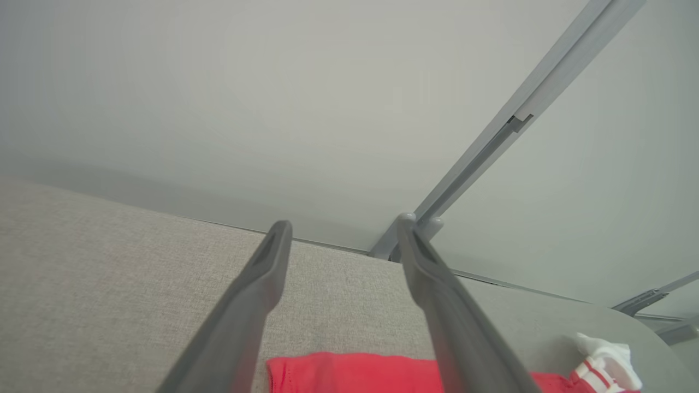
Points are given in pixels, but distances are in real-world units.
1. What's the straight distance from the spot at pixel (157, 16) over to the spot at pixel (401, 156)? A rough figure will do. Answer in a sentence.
Measured in 3D, the distance from the spot at pixel (157, 16) to the spot at pixel (401, 156) is 36 cm.
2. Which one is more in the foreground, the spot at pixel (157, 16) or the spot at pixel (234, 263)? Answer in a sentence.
Measured from the camera, the closer of the spot at pixel (157, 16) and the spot at pixel (234, 263) is the spot at pixel (234, 263).
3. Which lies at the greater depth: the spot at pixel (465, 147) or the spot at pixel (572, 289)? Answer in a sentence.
In terms of distance to the camera, between the spot at pixel (465, 147) and the spot at pixel (572, 289) the larger belongs to the spot at pixel (572, 289).
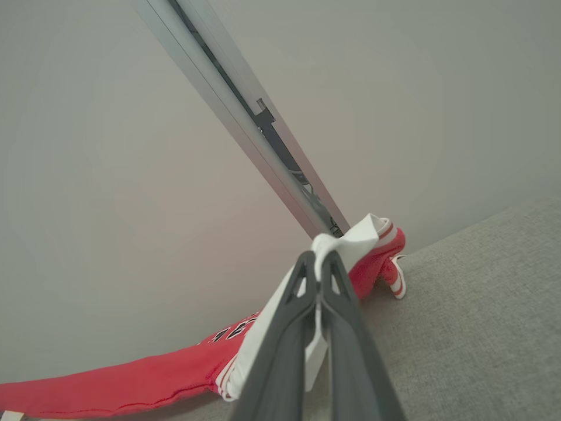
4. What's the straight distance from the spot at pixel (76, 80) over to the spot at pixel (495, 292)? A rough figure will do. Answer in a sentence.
Measured in 3D, the distance from the spot at pixel (76, 80) to the spot at pixel (495, 292) is 51 cm.
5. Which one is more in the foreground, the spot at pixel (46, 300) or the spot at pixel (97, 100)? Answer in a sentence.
Measured from the camera, the closer of the spot at pixel (46, 300) and the spot at pixel (97, 100) is the spot at pixel (97, 100).
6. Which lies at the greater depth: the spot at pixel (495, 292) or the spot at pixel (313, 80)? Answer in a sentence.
In terms of distance to the camera, between the spot at pixel (495, 292) and the spot at pixel (313, 80) the larger belongs to the spot at pixel (313, 80).
